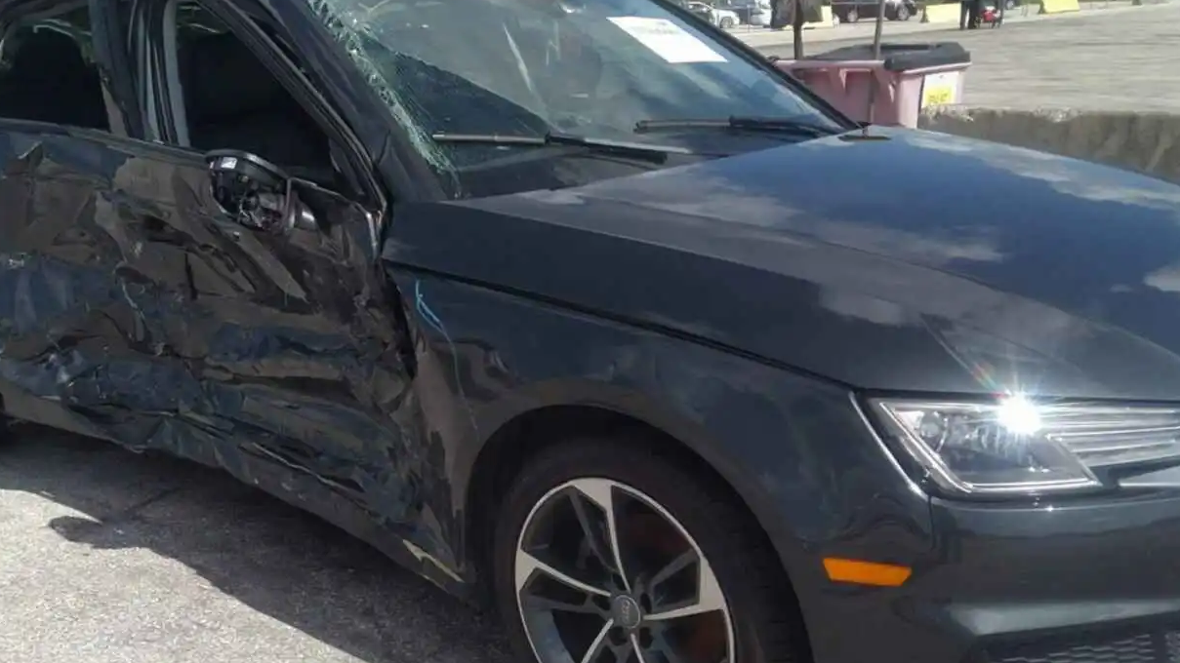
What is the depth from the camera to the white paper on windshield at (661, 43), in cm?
402.3
